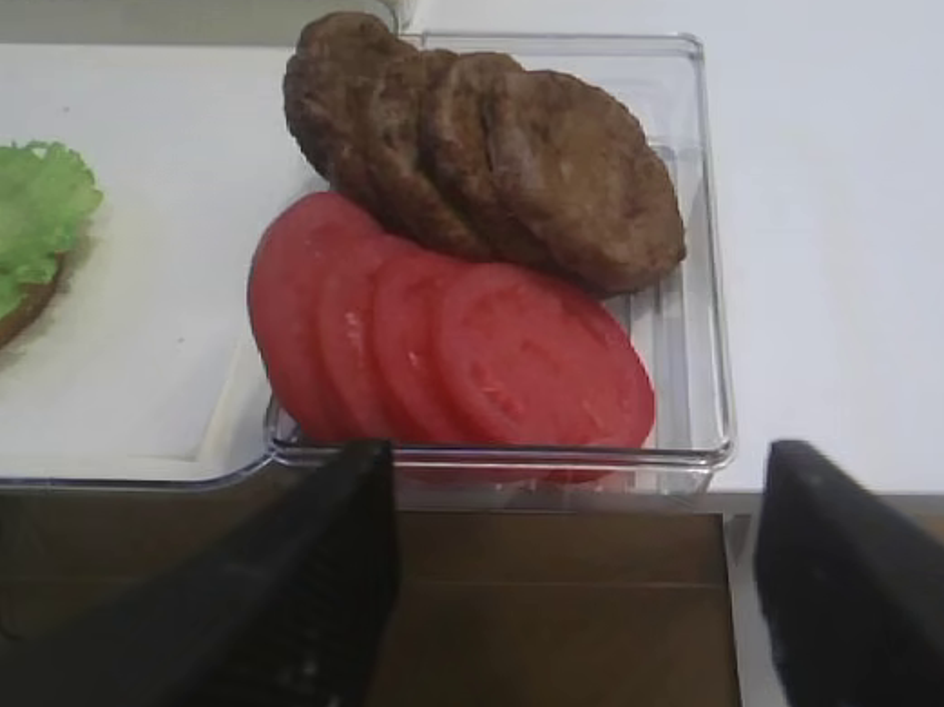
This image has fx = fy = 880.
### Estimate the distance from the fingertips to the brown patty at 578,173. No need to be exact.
approx 21 cm

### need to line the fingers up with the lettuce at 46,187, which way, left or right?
The answer is left.

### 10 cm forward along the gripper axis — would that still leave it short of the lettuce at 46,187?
Yes

